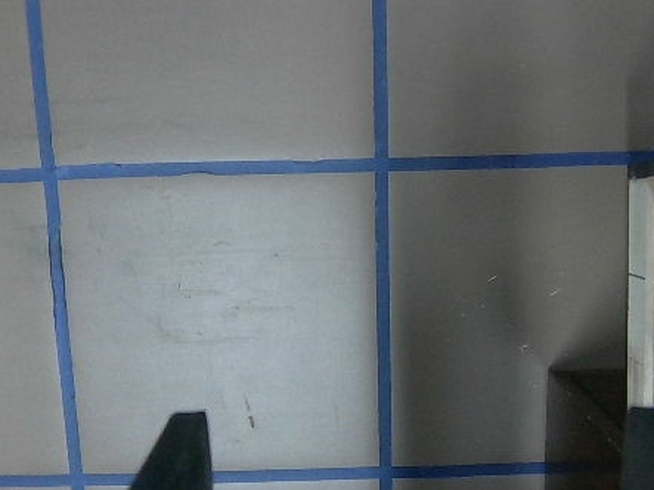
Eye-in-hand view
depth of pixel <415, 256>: 50 centimeters
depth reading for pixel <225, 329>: 51 centimeters
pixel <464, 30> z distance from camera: 49 centimeters
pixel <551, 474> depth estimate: 50 centimeters
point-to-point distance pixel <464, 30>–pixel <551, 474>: 34 centimeters
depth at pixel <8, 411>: 52 centimeters
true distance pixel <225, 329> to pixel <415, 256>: 15 centimeters
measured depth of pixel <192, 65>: 50 centimeters
